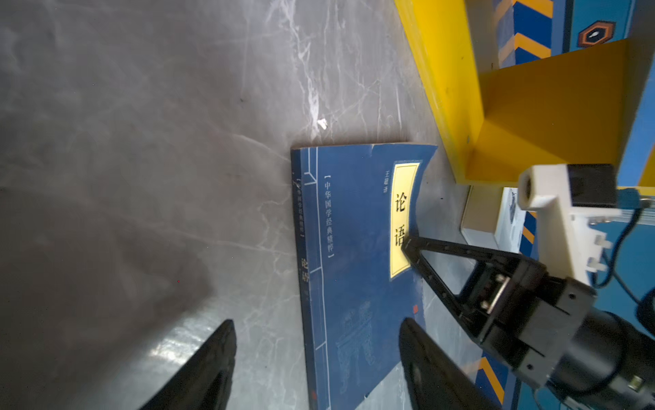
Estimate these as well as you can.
Relative to where the gripper currently aims, the navy floor book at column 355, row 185 lies 3 centimetres to the right and 3 centimetres up.
To grasp the yellow title label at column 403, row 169, the jaws have to slide right.
Counting only the direction the gripper points, the yellow title label is ahead of the jaw tips by 12 centimetres.
